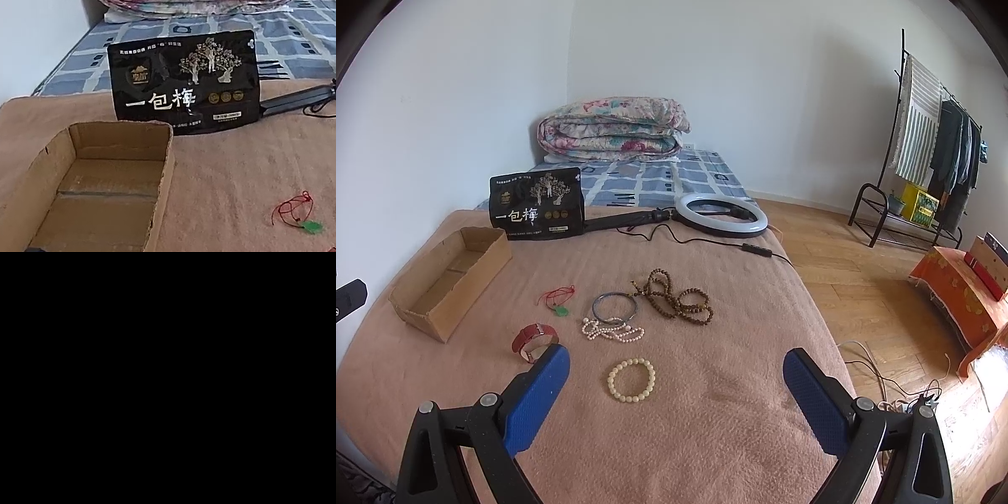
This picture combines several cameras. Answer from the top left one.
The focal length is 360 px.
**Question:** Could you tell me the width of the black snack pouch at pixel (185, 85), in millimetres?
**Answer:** 158 millimetres

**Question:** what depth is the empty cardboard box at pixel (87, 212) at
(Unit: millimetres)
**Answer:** 432 millimetres

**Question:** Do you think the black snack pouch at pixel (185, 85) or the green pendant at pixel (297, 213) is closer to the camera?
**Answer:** The green pendant

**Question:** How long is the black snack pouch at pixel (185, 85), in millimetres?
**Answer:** 236 millimetres

